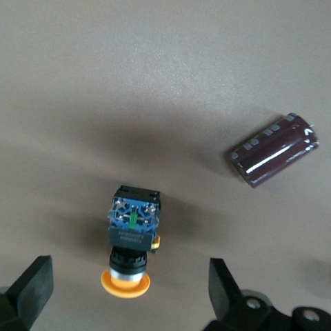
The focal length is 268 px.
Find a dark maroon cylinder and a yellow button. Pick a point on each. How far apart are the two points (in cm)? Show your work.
Dark maroon cylinder: pixel (274, 150), depth ≈ 17.6 cm
Yellow button: pixel (130, 249), depth ≈ 19.8 cm
Difference across the image ≈ 12.1 cm
Depth difference = 19.8 − 17.6 = 2.2 cm
Distance = √(difference across the image² + depth difference²) = √(12.1² + 2.2²) = 12.3 cm
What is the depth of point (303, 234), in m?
0.213
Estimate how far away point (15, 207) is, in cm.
22.3
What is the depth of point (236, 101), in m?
0.192
